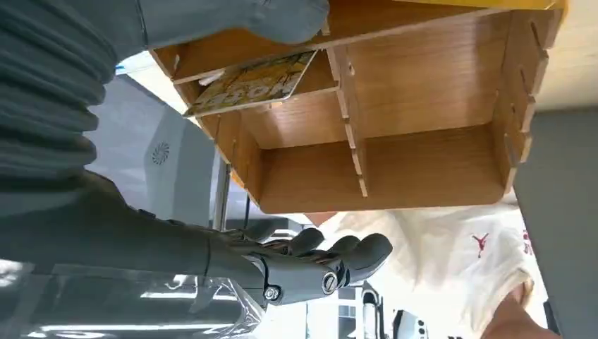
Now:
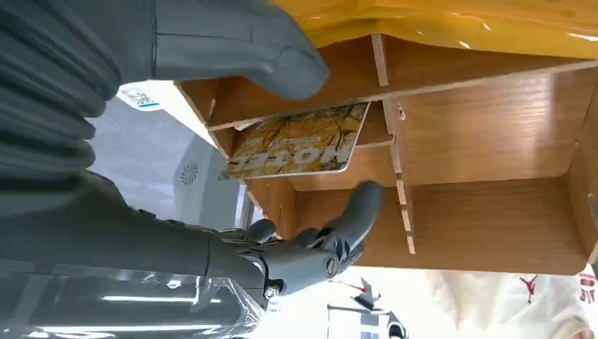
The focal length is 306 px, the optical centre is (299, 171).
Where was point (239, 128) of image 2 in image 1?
[203, 83]
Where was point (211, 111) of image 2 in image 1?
[175, 66]
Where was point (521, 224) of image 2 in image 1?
[455, 166]
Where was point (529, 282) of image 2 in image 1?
[480, 240]
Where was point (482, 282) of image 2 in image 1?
[440, 239]
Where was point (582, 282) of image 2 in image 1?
[525, 237]
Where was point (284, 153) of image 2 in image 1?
[240, 92]
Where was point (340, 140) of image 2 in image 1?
[287, 78]
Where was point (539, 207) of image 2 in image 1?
[470, 150]
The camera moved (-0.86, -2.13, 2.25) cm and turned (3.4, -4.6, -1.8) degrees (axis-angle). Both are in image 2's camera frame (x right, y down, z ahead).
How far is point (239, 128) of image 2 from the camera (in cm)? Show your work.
Match in image 1: (203, 83)
Lens distortion: small
Corrected for the turn = (203, 83) rotated by (-3.4, 4.6, 1.8) degrees = (233, 102)
Parallax in y = 102 - 128 = -26 px
Pixels from centre = 102 - 171 = -69 px
Depth = (focal length · move down - pixels from centre · move ahead) / parallax = (306 · (-2.13) - (-69) · 2.25) / (-26) = (-651.78 - (-155.25)) / (-26) = -496.53 / (-26) = 19.1 cm
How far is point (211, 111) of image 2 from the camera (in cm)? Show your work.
Match in image 1: (175, 66)
Lens distortion: small
Corrected for the turn = (175, 66) rotated by (-3.4, 4.6, 1.8) degrees = (208, 85)
Parallax in y = 85 - 111 = -26 px
Pixels from centre = 85 - 171 = -86 px
Depth = (focal length · move down - pixels from centre · move ahead) / parallax = (306 · (-2.13) - (-86) · 2.25) / (-26) = (-651.78 - (-193.5)) / (-26) = -458.28 / (-26) = 17.6 cm
